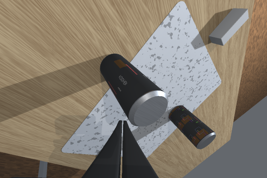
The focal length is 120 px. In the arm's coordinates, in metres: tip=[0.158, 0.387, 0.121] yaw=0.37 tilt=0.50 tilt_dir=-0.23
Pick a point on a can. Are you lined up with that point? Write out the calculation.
Can: pixel (133, 91)
Spot straight below the gripper: (94, 68)
Error right in the picture ~ 0.021 m
Error up in the picture ~ 0.021 m, ignoring height (the point only appears below the landing spot because of the viewpoint)
Picture right, in the arm's axes = (cos(yaw), sin(yaw)) = (cos(0.37), sin(0.37)) = (0.932, 0.362)
Picture up, in the arm's axes = (-sin(yaw), cos(yaw)) = (-0.362, 0.932)
Move = error right * picture right + error up * picture up = 0.021 * (0.932, 0.362) + 0.021 * (-0.362, 0.932) = (0.012, 0.027) m
Target = tip + move = (0.158, 0.387) + (0.012, 0.027) = (0.170, 0.414) m
Distance to move = sqrt(0.012**2 + 0.027**2) = 0.030 m
Lined up (within 0.02 m)? 0.030 >= 0.02, so no
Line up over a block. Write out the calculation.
Block: pixel (229, 26)
Spot straight below the gripper: (94, 68)
Error right in the picture ~ 0.309 m
Error up in the picture ~ 0.066 m
Picture right, in the arm's axes = (cos(yaw), sin(yaw)) = (cos(0.37), sin(0.37)) = (0.932, 0.362)
Picture up, in the arm's axes = (-sin(yaw), cos(yaw)) = (-0.362, 0.932)
Move = error right * picture right + error up * picture up = 0.309 * (0.932, 0.362) + 0.066 * (-0.362, 0.932) = (0.264, 0.173) m
Target = tip + move = (0.158, 0.387) + (0.264, 0.173) = (0.422, 0.560) m
Distance to move = sqrt(0.264**2 + 0.173**2) = 0.316 m
Lined up already (within 0.02 m)? 0.316 >= 0.02, so no
